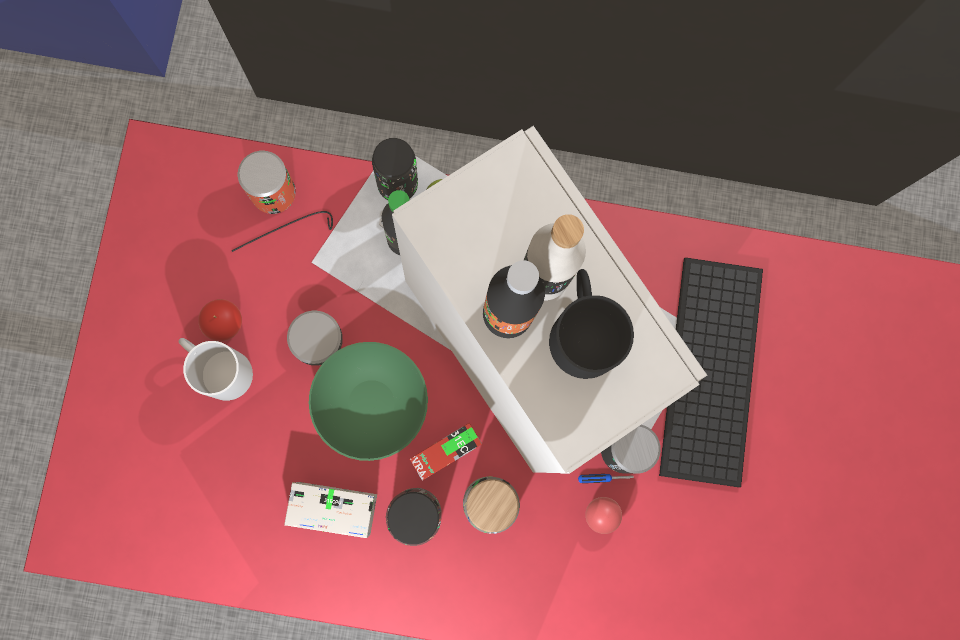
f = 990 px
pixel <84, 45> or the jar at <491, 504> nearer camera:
The jar at <491, 504>.
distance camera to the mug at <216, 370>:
5.2 ft.
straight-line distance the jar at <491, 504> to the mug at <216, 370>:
1.6 ft.
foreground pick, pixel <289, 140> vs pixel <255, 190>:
Pixel <255, 190>.
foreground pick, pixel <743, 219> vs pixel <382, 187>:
Pixel <382, 187>.
